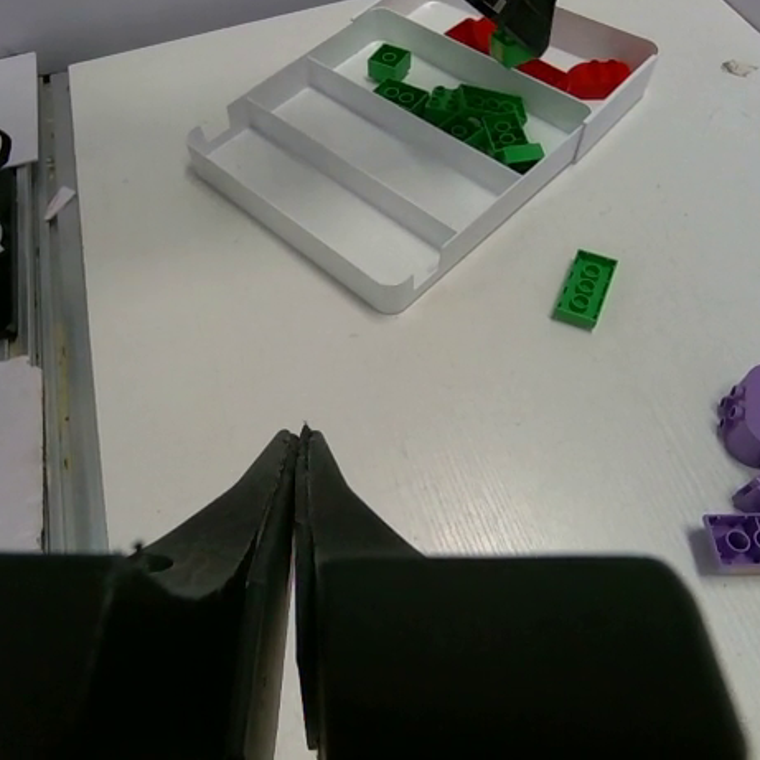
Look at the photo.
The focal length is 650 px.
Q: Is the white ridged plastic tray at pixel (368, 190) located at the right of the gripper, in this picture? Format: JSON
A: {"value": true}
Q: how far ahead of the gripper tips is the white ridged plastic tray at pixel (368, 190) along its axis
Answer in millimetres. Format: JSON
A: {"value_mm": 396}
